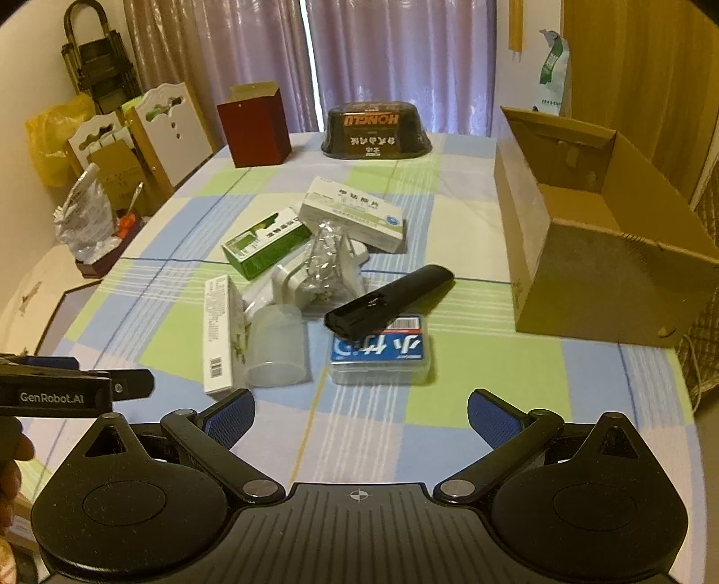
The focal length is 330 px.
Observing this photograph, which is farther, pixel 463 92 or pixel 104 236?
pixel 463 92

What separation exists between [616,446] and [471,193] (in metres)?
0.464

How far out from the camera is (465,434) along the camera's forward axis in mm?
241

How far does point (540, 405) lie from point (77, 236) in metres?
1.344

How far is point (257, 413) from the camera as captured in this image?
269 mm

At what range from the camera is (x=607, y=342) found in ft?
0.897

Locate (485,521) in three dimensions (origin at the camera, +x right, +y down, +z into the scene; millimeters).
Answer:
(22, 37, 47)

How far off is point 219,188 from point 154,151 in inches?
26.76

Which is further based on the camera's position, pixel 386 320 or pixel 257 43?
pixel 257 43

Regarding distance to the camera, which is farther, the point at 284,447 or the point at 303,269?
the point at 303,269

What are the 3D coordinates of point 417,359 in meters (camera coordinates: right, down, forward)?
(0.046, 0.037, 0.256)

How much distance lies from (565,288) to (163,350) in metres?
0.399

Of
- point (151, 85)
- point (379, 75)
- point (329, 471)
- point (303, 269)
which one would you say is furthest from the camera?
point (151, 85)

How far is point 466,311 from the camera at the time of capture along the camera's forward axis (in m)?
0.322

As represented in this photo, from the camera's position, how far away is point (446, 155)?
1.839ft

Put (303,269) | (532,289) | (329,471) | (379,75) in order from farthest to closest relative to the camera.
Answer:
(379,75) → (303,269) → (532,289) → (329,471)

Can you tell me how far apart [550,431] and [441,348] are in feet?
0.731

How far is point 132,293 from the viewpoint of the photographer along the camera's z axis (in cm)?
39.3

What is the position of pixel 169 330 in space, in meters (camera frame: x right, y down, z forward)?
(-0.215, 0.022, 0.340)

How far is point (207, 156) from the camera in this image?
4.003ft

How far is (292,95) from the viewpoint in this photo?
1.341 meters

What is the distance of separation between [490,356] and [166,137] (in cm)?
126.7

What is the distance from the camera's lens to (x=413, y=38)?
3.466ft
